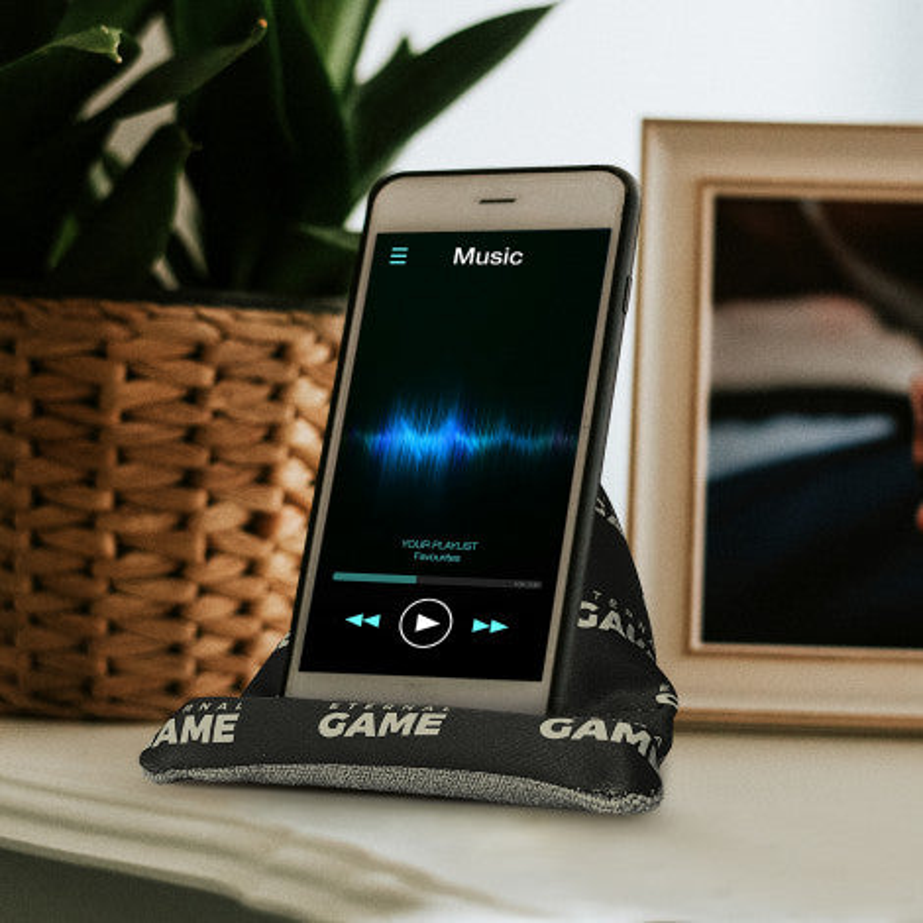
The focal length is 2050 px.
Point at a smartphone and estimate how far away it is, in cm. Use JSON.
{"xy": [466, 438], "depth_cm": 54.3}
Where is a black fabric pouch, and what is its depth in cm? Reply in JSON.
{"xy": [460, 739], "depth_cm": 48.1}
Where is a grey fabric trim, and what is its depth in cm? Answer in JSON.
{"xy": [419, 784], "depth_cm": 47.9}
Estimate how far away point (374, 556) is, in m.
0.541
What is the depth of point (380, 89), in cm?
62.1
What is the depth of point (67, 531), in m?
0.586
